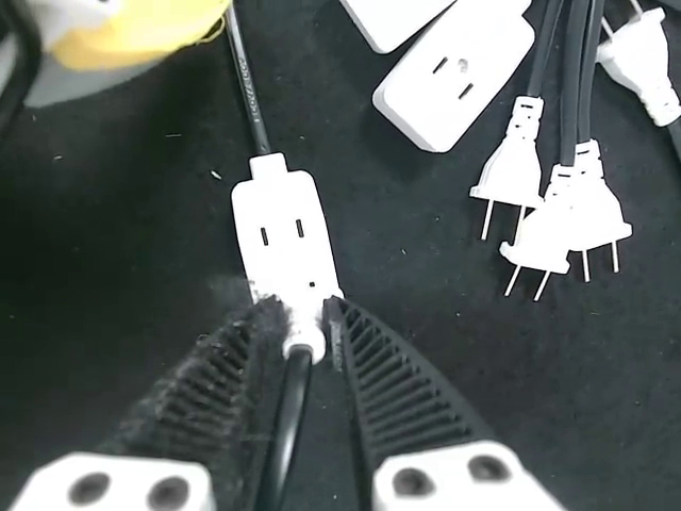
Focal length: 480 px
How much depth separates the spot at pixel (152, 409) from the spot at pixel (632, 104) (centimetres)?
=> 9
Guess how far the spot at pixel (661, 491) is from the lens. Measure in centimetres.
=> 22
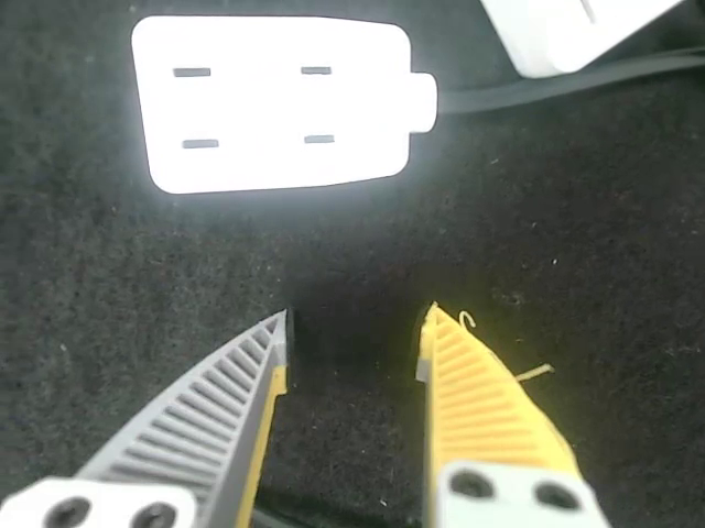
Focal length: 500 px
Guess how far the spot at pixel (702, 175) is from the lens. Measure in centimetres.
=> 12
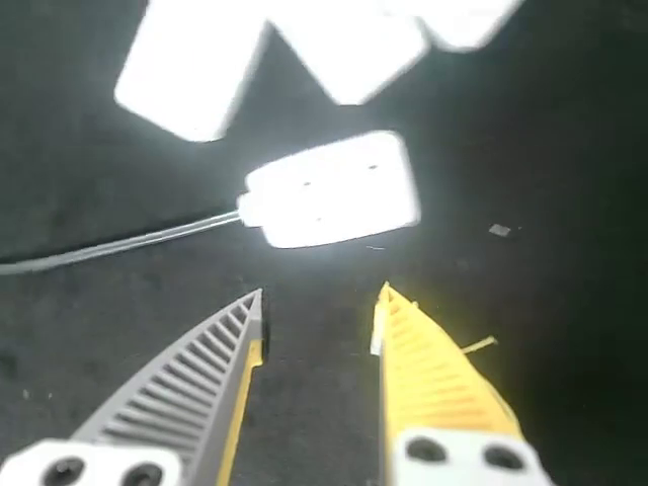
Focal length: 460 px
Guess how far the spot at pixel (622, 294) is from the lens. Measure in centimetres.
=> 17
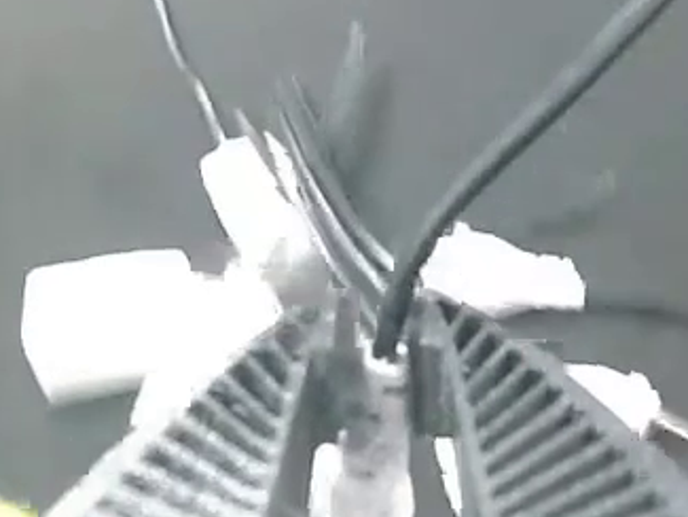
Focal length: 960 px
Guess how far the spot at pixel (291, 238) is from the lens. Measure in centimetres.
=> 31
